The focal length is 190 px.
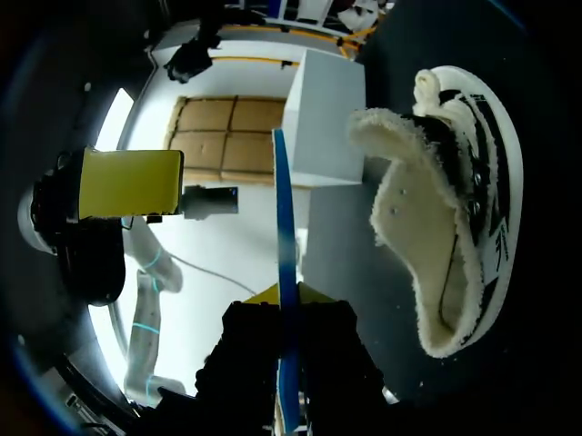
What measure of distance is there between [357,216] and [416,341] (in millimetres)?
255

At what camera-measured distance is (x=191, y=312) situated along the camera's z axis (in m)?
1.40

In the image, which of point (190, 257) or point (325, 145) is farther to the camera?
point (190, 257)

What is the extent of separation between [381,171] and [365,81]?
228 mm

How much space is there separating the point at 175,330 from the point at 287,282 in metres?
1.98

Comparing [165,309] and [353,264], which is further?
[165,309]

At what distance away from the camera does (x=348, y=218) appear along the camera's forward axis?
0.41 metres

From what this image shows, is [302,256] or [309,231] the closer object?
[309,231]

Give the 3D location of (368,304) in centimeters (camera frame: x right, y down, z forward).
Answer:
(13.2, 15.1, 28.3)

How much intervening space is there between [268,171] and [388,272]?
131.3 cm

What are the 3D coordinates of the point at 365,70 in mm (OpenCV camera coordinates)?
(170, -332, 323)

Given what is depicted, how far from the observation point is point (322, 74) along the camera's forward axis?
31.3 cm

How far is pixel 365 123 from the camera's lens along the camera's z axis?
9.0cm

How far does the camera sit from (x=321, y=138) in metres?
0.33

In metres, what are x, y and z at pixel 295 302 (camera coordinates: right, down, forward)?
(0.002, 0.039, 0.079)

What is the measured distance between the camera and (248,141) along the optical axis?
143.9cm

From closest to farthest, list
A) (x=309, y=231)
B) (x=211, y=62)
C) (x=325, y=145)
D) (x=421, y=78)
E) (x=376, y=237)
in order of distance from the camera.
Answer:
(x=421, y=78) < (x=376, y=237) < (x=325, y=145) < (x=309, y=231) < (x=211, y=62)

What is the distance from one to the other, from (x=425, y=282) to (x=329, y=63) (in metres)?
0.43

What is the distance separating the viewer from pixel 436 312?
4.50 inches

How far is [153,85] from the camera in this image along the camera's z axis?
1438mm

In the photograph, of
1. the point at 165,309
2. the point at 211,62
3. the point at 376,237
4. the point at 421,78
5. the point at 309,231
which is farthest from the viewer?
the point at 165,309

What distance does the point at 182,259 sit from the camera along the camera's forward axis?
143.8cm

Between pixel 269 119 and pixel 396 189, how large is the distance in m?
1.56
